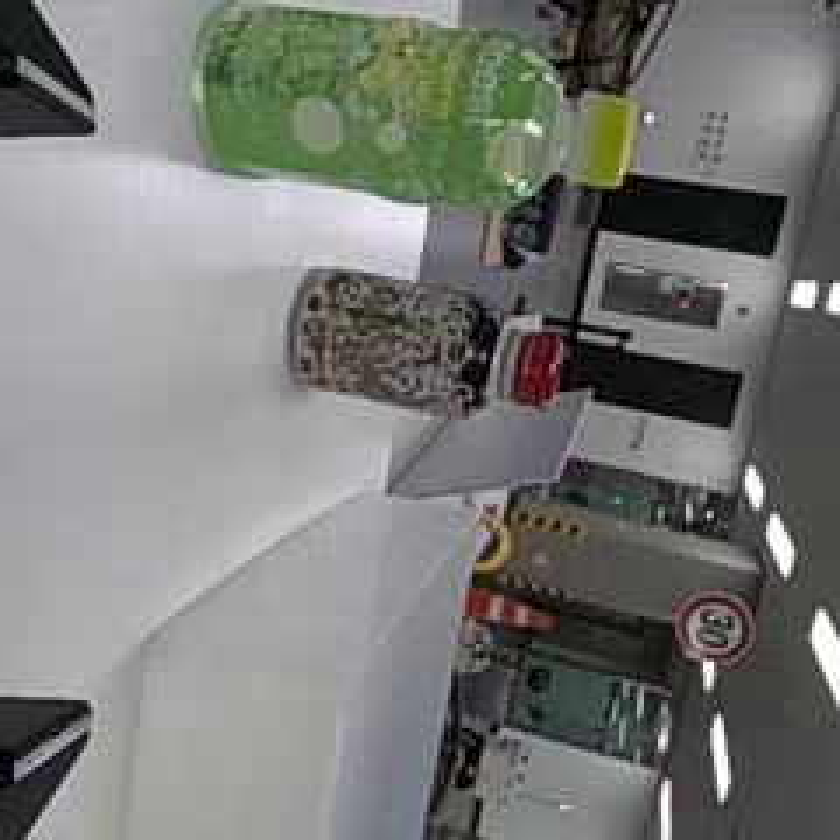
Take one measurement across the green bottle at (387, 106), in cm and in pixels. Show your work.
Physical span ≈ 15.5 cm
Edge pixels: (197, 75), (628, 147)
Span in pixels = √((628 - 197)² + (147 - 75)²) = 437 px
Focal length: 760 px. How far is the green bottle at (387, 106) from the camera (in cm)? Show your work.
Distance = focal length × physical span / span in pixels = 760 × 15.5 / 437 = 27.0 cm
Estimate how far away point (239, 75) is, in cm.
26.0
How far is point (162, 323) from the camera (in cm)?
28.0
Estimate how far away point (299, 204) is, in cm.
36.4
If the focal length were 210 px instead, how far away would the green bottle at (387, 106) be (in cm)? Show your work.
Distance = focal length × physical span / span in pixels = 210 × 15.5 / 437 = 7.4 cm
